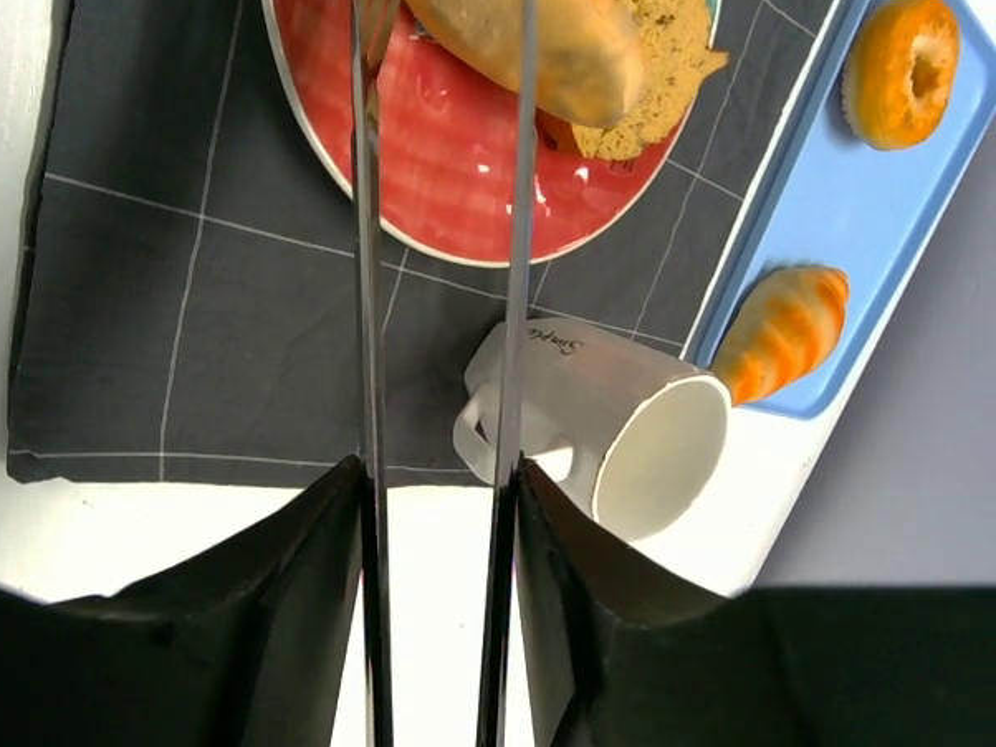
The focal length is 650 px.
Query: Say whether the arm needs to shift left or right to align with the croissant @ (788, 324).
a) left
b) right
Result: b) right
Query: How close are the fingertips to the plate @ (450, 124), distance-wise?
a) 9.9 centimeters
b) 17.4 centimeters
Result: b) 17.4 centimeters
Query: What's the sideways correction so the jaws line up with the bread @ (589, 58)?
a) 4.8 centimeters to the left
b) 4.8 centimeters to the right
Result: b) 4.8 centimeters to the right
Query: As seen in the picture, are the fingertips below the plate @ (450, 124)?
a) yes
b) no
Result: a) yes
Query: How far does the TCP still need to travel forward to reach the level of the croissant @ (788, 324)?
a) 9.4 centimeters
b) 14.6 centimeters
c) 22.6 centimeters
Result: c) 22.6 centimeters
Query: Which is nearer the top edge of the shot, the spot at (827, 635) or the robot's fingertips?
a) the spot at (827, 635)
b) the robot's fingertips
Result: b) the robot's fingertips
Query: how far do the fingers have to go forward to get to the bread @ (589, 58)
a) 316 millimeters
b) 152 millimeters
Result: b) 152 millimeters
